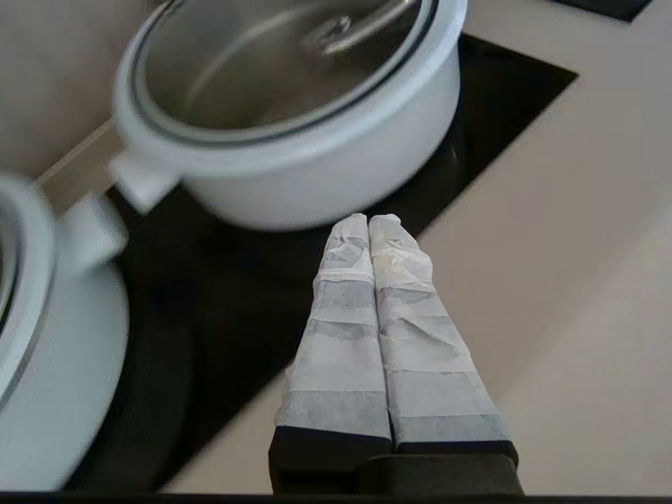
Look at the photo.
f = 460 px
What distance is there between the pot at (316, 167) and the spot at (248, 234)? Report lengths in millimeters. Roughly 121 mm
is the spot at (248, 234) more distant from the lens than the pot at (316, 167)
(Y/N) Y
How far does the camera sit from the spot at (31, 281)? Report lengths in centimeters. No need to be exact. Roughly 33 cm
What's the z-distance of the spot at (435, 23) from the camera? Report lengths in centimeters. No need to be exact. Roughly 37 cm
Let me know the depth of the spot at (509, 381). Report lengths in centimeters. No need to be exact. Roughly 33 cm
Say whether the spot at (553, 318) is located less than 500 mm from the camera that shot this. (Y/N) Y
